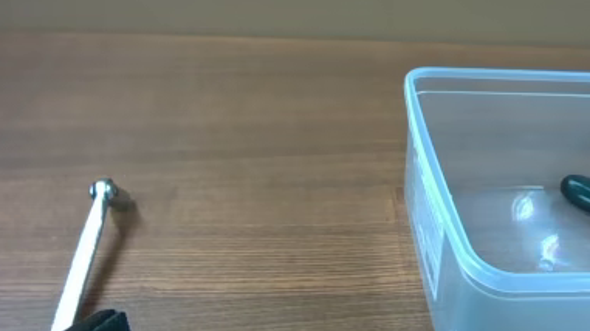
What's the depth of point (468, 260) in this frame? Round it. 19 cm.
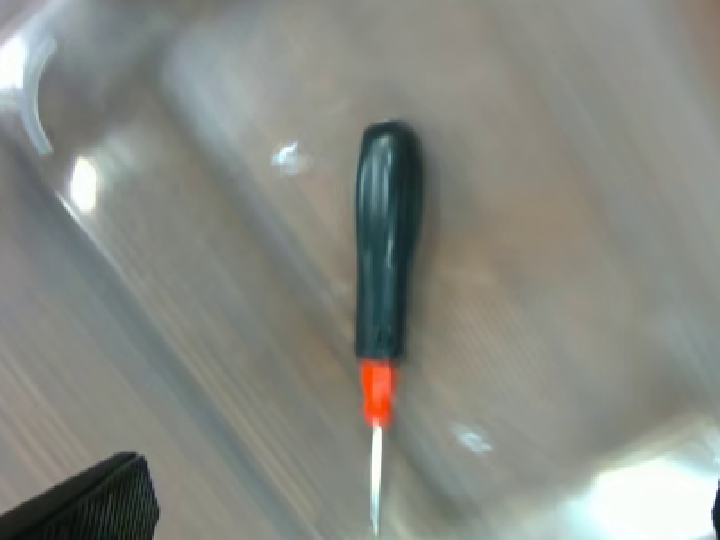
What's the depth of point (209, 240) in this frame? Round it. 21 cm.
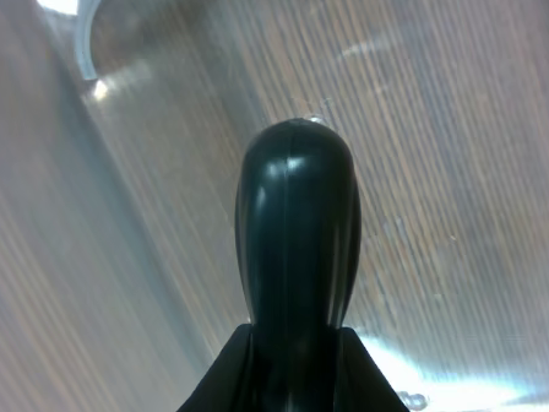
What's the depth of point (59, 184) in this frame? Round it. 17 cm.
